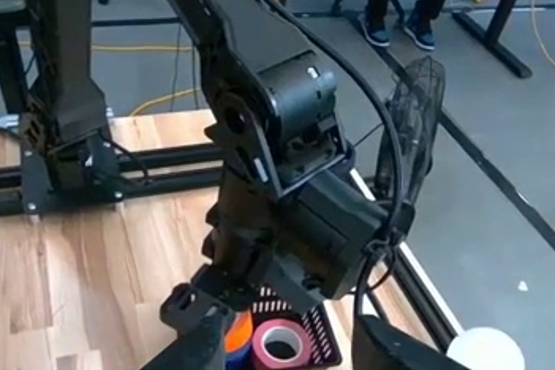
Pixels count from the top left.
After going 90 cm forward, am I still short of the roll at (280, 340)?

No.

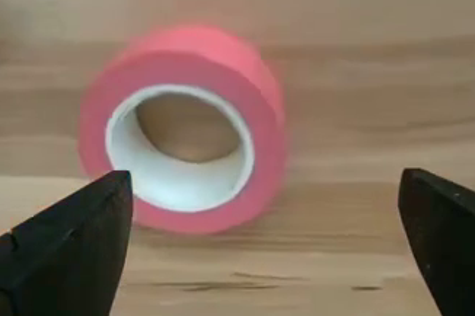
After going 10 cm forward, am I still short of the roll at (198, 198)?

No.

